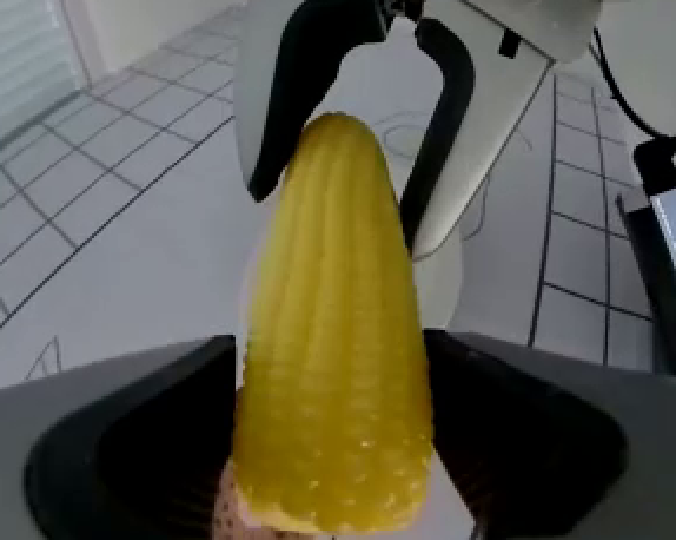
Give a pixel on a yellow corn cob, and its distance along the optical axis in millimetres. It may not be in the frame, in which case answer 'none'.
(333, 324), 87 mm
What depth does the camera see the spot at pixel (250, 399) at?
Roughly 81 mm from the viewpoint.
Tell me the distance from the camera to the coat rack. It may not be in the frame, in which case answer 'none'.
none
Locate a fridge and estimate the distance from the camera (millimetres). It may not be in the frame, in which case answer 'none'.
none
For this image, determine the depth of the spot at pixel (538, 326).
Roughly 212 mm from the viewpoint.
